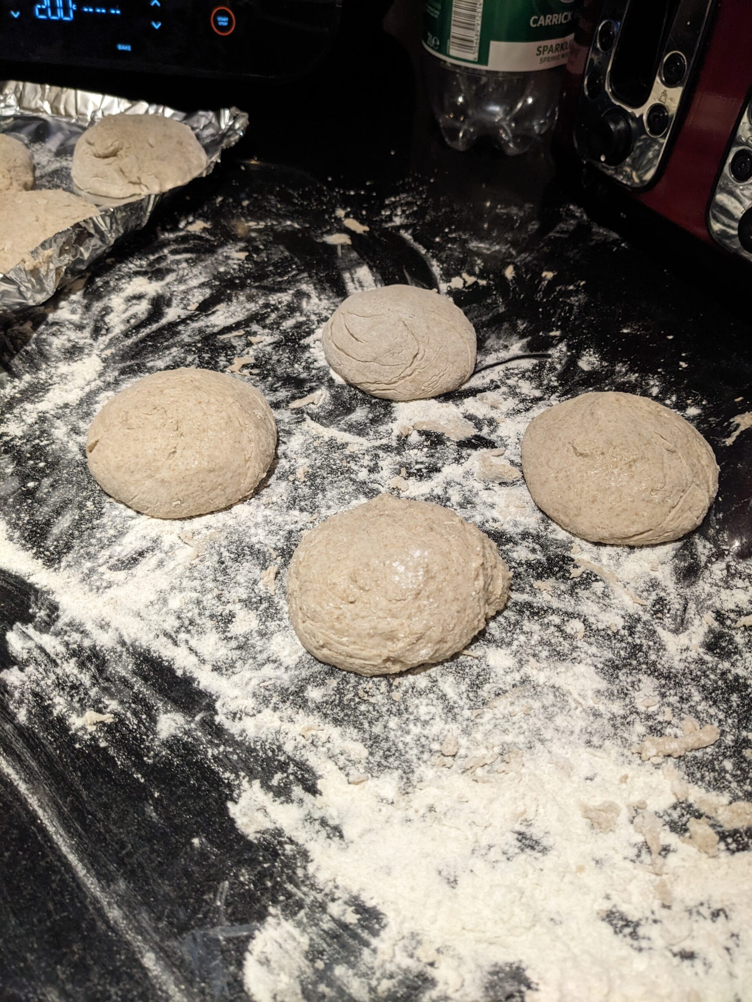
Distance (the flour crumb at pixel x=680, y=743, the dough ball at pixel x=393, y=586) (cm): 14.4
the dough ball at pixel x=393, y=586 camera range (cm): 43.7
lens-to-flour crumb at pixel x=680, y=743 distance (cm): 41.7
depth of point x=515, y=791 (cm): 40.5
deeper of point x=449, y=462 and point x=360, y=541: point x=449, y=462
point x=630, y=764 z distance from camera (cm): 41.4
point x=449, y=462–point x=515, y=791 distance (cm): 19.0
